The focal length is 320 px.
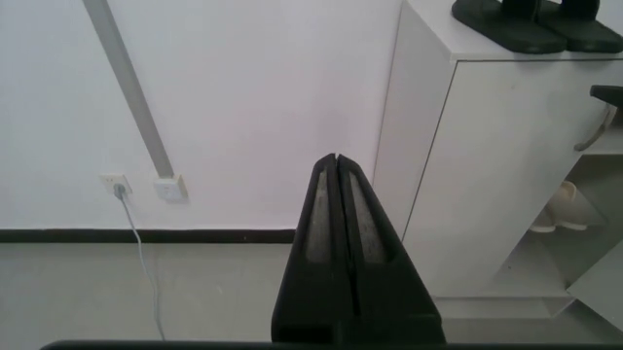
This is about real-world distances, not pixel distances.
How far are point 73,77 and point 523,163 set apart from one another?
833 millimetres

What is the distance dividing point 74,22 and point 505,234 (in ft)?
2.914

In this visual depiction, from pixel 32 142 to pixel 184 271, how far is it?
49.1 cm

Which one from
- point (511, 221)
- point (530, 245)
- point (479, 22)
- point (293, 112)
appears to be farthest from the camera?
point (530, 245)

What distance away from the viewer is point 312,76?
0.643 m

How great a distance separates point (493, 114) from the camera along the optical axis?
406mm

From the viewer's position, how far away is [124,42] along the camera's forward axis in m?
0.590

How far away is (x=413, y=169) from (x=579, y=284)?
1.911 feet

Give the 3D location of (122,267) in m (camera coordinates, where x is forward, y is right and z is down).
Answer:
(0.921, -0.548, 0.264)

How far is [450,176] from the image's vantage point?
0.480 m

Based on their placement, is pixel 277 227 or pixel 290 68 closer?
pixel 290 68

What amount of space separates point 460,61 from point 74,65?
27.17 inches

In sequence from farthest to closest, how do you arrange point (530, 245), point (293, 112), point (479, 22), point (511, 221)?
point (530, 245) > point (293, 112) > point (511, 221) > point (479, 22)

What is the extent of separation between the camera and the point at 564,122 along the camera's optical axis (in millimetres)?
420

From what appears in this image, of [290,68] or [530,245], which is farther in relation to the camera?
[530,245]

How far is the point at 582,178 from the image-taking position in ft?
2.330

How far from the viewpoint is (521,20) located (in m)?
0.383

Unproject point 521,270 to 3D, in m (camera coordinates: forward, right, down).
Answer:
(0.807, 0.553, 0.240)

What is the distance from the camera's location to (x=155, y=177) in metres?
0.799

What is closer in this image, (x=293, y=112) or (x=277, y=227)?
(x=293, y=112)

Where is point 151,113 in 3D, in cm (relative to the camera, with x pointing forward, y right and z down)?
(68.6, -34.3, -14.2)

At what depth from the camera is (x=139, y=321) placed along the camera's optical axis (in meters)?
0.831

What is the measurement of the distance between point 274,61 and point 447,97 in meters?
0.359
